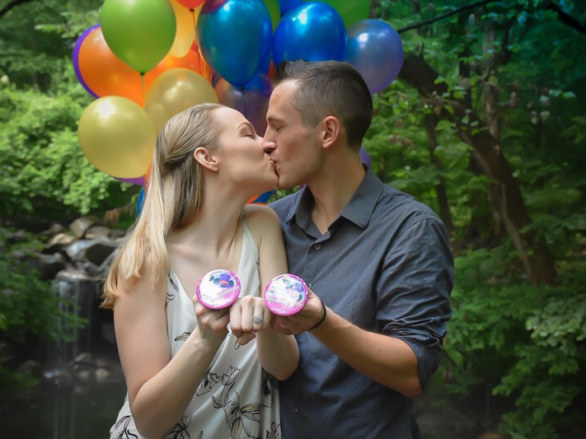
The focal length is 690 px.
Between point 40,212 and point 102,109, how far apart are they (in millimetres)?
8940

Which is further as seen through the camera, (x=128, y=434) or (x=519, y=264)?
(x=519, y=264)

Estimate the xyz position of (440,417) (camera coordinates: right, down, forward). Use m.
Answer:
(1.43, 1.91, 6.67)

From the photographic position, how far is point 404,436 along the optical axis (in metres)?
1.70

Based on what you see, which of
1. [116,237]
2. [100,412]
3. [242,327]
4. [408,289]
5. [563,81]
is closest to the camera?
[242,327]

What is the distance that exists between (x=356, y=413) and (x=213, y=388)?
351 millimetres

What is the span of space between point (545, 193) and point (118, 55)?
402cm

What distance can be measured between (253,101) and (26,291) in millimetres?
5198

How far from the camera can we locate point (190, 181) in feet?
5.67

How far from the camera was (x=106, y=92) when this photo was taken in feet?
9.68

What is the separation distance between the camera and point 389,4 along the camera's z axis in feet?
18.0

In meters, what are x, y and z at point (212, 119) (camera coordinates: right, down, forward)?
(-0.21, -0.26, 1.76)

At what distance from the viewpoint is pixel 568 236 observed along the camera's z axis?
5736mm

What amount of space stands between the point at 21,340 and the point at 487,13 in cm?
680

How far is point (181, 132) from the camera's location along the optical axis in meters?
1.76

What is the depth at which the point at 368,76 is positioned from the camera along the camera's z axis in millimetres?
2989

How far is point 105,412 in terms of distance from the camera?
24.4 feet

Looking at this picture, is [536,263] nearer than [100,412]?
Yes

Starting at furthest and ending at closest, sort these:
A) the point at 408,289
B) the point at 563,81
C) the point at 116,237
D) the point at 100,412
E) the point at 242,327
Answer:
the point at 116,237, the point at 100,412, the point at 563,81, the point at 408,289, the point at 242,327

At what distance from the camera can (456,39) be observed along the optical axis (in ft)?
17.1

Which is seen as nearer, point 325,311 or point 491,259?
point 325,311

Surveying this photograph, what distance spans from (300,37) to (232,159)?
1036 millimetres

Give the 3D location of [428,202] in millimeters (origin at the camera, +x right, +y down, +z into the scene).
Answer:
(1380, -177, 7037)
